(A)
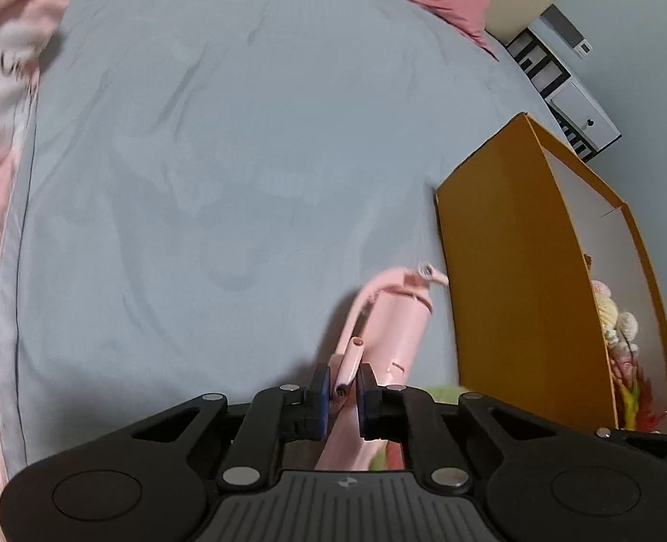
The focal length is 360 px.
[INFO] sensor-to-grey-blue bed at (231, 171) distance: 0.252 m
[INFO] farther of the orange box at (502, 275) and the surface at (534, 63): the surface at (534, 63)
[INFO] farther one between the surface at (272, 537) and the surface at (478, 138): the surface at (478, 138)
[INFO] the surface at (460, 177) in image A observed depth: 0.312 m
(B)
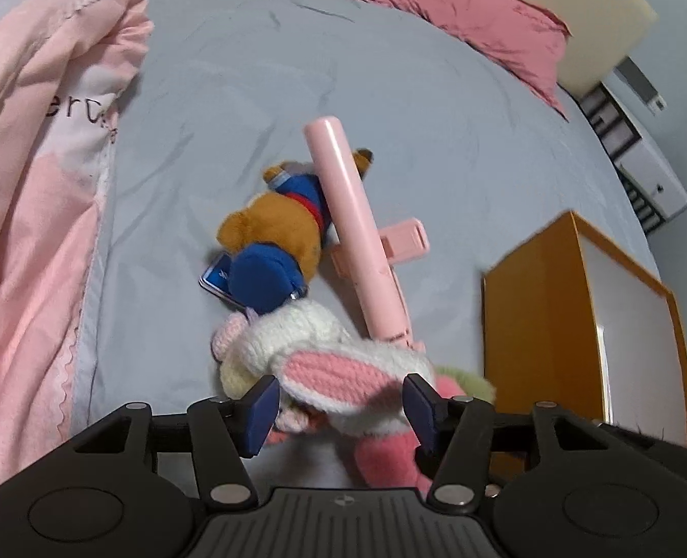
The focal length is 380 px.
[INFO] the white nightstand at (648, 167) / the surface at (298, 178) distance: 1.241 m
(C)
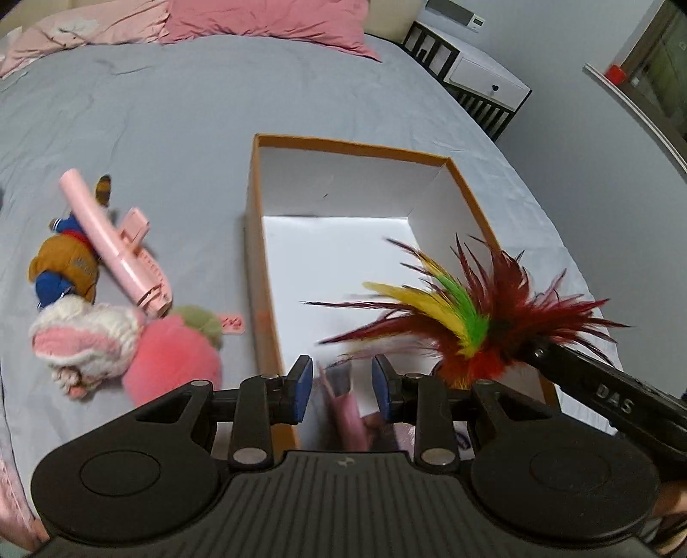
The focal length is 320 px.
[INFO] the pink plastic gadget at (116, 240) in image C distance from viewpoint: 0.238 m
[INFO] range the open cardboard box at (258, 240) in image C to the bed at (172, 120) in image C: 0.370 m
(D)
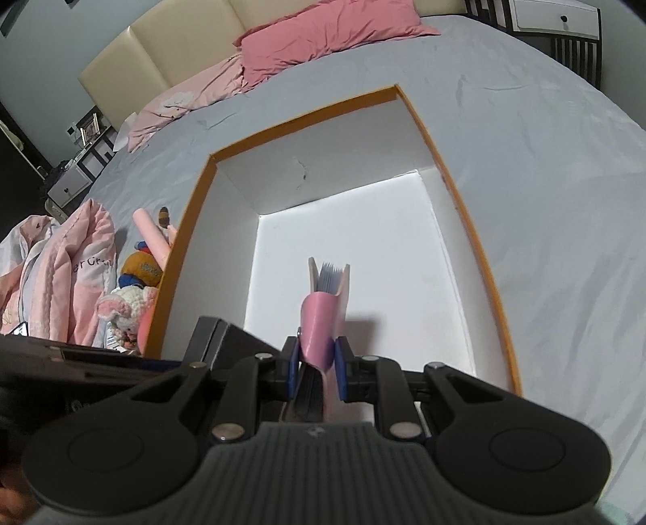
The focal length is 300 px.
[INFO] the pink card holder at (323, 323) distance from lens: 0.140 m
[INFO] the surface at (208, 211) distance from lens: 0.286 m
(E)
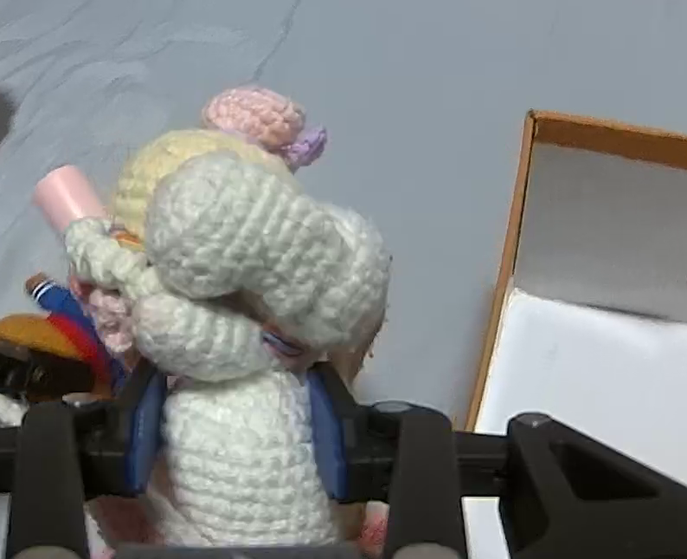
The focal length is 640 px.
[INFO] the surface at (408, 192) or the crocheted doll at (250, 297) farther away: the surface at (408, 192)
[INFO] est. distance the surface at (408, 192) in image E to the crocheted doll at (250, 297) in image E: 0.257 m
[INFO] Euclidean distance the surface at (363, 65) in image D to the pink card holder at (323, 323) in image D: 0.750 m
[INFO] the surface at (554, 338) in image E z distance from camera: 0.295 m
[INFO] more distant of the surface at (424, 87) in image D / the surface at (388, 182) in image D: the surface at (424, 87) in image D
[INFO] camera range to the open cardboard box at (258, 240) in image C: 0.218 m
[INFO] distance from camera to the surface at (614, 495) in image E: 0.081 m
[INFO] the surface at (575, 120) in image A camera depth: 0.928 m
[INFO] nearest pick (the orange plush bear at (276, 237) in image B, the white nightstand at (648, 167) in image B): the orange plush bear
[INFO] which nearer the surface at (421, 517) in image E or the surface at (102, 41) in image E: the surface at (421, 517) in image E
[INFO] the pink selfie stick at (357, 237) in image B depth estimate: 0.255 m
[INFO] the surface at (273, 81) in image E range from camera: 0.445 m
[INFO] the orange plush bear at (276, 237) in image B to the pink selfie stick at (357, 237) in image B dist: 0.058 m
